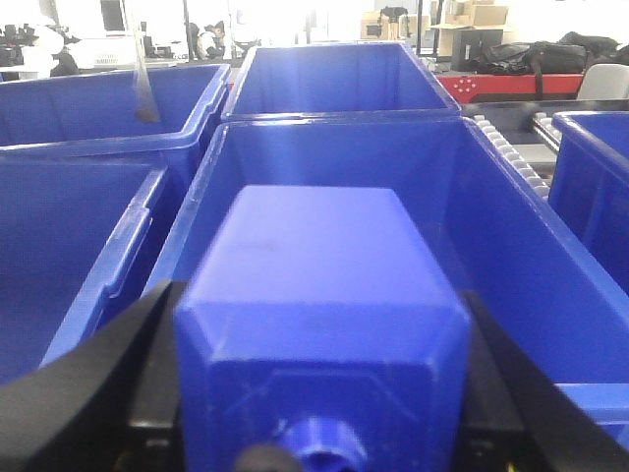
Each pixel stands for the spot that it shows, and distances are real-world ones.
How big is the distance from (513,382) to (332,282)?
3.4cm

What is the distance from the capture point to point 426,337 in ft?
0.223

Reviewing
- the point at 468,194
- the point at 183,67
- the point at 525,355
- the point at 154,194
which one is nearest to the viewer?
the point at 525,355

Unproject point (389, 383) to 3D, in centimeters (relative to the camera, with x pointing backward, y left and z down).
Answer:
(-6.5, -1.2, 2.3)

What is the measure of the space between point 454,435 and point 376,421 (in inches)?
0.55

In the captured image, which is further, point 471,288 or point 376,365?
point 471,288

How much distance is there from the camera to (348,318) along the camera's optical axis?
2.78 inches

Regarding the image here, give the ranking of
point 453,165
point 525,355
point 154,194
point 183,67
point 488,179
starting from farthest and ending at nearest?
point 183,67 → point 453,165 → point 488,179 → point 154,194 → point 525,355

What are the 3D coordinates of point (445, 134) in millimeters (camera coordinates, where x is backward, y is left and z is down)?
(-664, -195, -109)

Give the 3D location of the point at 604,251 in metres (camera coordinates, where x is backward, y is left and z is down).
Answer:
(-0.566, -0.350, 0.042)

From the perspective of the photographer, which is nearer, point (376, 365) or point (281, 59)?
point (376, 365)

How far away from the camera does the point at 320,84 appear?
109.2cm

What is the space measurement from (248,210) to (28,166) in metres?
0.539

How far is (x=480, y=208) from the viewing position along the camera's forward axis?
0.582 m

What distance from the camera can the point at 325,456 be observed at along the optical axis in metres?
0.066

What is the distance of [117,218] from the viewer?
22.98 inches

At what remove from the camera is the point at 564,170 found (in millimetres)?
648

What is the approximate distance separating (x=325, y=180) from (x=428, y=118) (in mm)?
163

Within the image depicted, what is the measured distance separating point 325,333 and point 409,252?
0.095ft

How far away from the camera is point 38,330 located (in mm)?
559

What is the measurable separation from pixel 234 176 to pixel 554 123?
17.09 inches

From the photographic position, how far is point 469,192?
61.8cm
